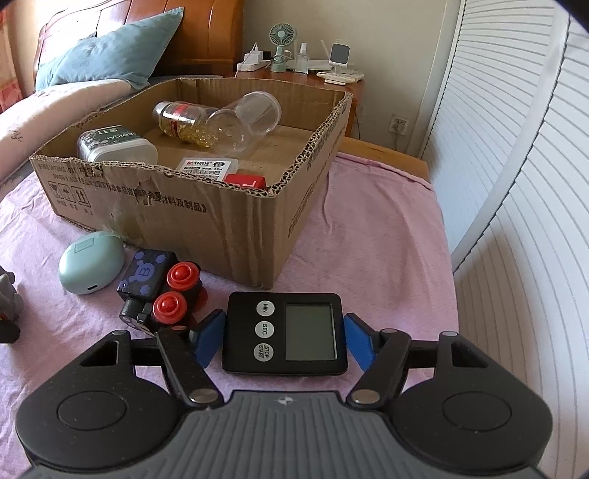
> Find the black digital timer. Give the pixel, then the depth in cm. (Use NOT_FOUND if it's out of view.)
(285,333), 15 cm
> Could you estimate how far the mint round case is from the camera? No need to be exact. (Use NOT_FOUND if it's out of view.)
~16 cm.
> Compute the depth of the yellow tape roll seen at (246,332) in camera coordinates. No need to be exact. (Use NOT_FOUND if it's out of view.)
NOT_FOUND
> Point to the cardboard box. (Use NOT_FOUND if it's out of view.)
(206,206)
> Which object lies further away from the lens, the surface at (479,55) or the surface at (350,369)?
The surface at (479,55).
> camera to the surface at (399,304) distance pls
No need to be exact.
~17 cm.
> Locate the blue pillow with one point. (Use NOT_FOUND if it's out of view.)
(110,59)
